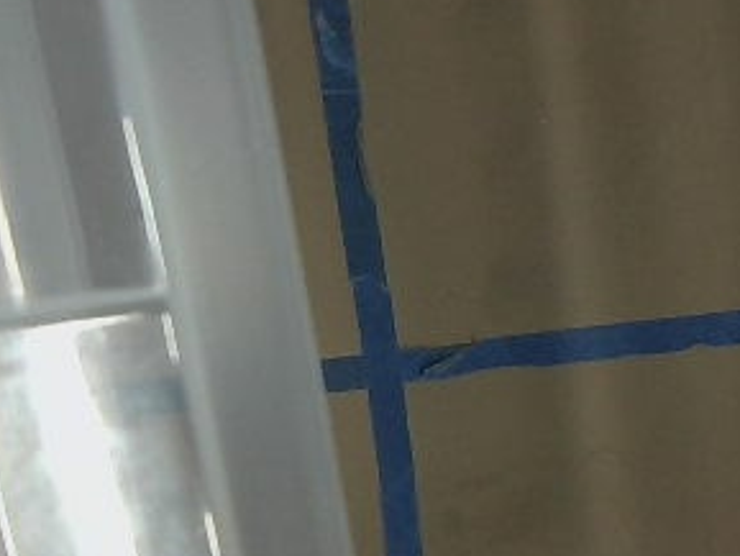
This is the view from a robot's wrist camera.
the spot at column 733, row 49 range from camera (inches) = 11.6
depth of the spot at column 672, row 526 (inches) = 13.3
the spot at column 608, row 183 z-depth (inches) = 12.2
the spot at column 449, row 165 depth estimate (inches) = 12.2
depth at the spot at column 618, row 498 (inches) = 13.2
camera-to-spot at column 669, row 19 distance (inches) = 11.6
the spot at column 508, row 388 depth estimate (inches) = 12.9
